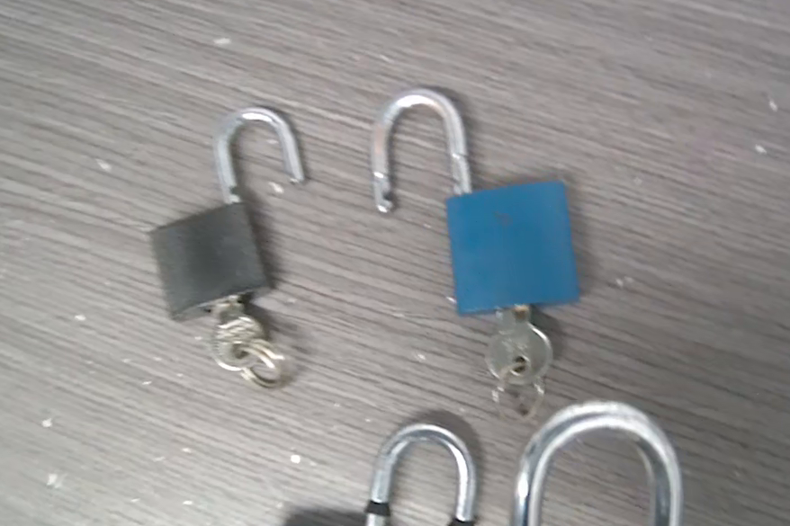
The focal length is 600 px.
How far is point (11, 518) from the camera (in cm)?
19.7
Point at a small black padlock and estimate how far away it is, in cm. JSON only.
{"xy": [205, 248], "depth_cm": 19.0}
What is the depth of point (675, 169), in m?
0.20
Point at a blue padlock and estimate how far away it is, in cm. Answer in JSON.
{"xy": [511, 233], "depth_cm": 18.2}
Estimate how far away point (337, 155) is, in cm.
20.3
